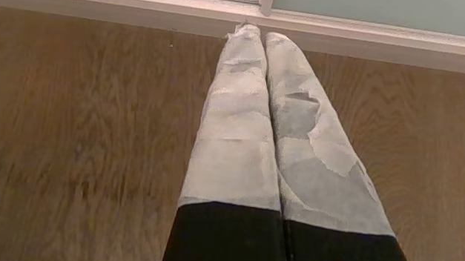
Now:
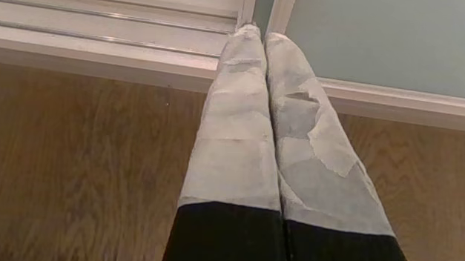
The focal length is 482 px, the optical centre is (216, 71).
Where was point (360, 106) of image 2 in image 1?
[355, 45]
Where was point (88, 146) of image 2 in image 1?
[97, 83]
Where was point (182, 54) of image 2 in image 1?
out of view
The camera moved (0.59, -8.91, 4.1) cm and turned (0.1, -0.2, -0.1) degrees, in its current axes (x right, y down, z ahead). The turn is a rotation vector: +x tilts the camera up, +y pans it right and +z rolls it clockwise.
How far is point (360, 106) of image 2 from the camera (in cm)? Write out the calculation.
Match in image 1: (355, 45)
Lens distortion: small
With the camera's turn undone = (355, 45) rotated by (-0.1, 0.2, 0.1) degrees = (357, 46)
Parallax in y = 46 - 106 = -60 px
Pixels from centre = 46 - 71 = -25 px
Depth = (focal length * move down - pixels from centre * move ahead) / parallax = (482 * (-8.91) - (-25) * 4.1) / (-60) = (-4294.62 - (-102.5)) / (-60) = -4192.12 / (-60) = 69.9 cm
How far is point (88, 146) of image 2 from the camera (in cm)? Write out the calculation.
Match in image 1: (97, 83)
Lens distortion: small
With the camera's turn undone = (97, 83) rotated by (-0.1, 0.2, 0.1) degrees = (99, 84)
Parallax in y = 84 - 146 = -62 px
Pixels from centre = 84 - 71 = 13 px
Depth = (focal length * move down - pixels from centre * move ahead) / parallax = (482 * (-8.91) - 13 * 4.1) / (-62) = (-4294.62 - 53.3) / (-62) = -4347.92 / (-62) = 70.1 cm
